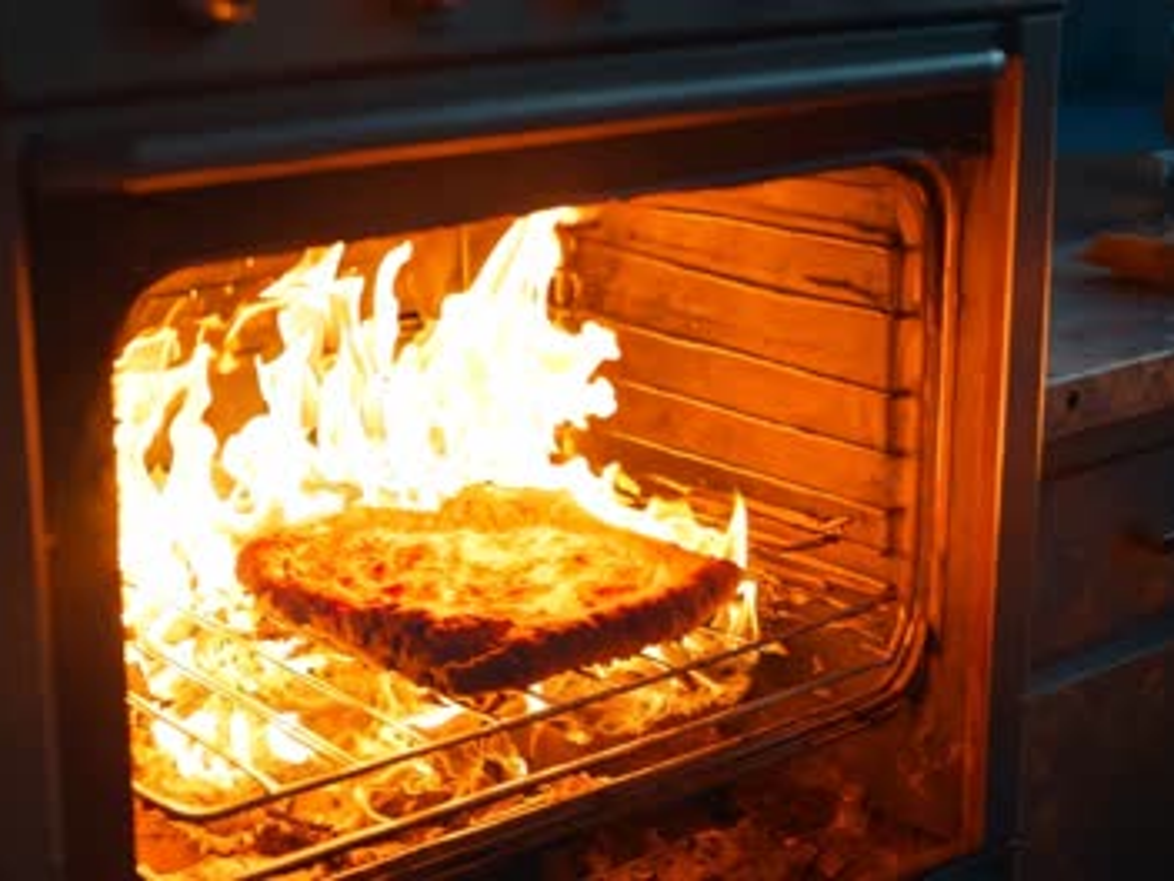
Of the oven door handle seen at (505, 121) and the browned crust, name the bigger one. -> oven door handle
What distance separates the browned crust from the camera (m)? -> 2.01
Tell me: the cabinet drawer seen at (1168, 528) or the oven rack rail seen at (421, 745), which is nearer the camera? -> oven rack rail
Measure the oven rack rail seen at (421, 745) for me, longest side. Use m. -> 0.44
